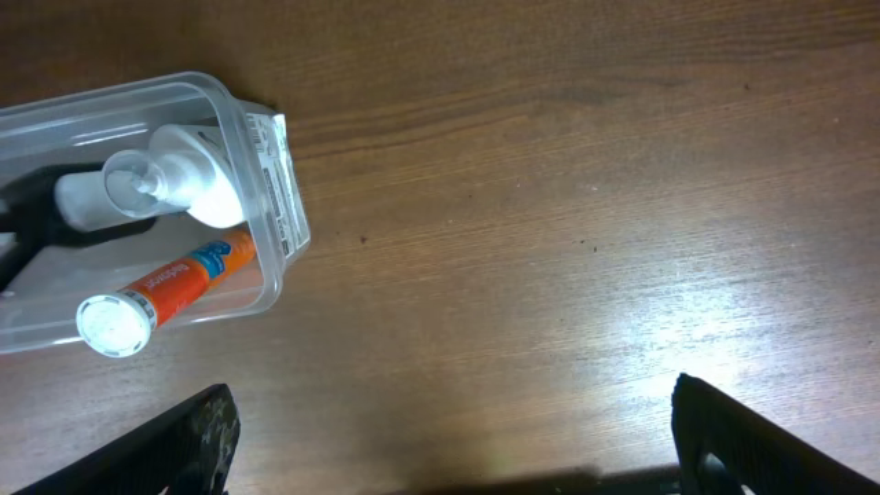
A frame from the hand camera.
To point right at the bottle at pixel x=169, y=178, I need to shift 12.7 centimeters to the left and 1.3 centimeters up.
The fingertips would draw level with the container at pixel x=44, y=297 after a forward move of 24.5 centimeters.
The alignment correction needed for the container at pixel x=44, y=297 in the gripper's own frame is 33.0 centimeters to the left and 12.2 centimeters down.
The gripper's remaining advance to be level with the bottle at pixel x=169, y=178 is 13.1 centimeters.
